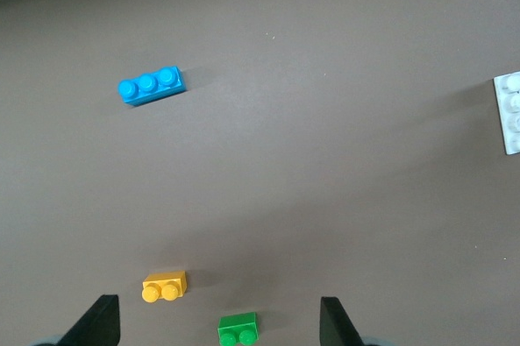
Q: Measuring in pixels up from the bottom edge of the photo, is the small orange-yellow plastic block near [168, 285] at a greater height than the blue three-stud brick near [163, 83]?
A: no
Q: For the blue three-stud brick near [163, 83] to come early in a sideways sweep across the picture, which side should the sweep start on, right or left?
A: left
Q: Should a stitched panorama frame go on the left or right edge to reveal more space on the blue three-stud brick near [163, 83]'s side of the gripper?
A: left
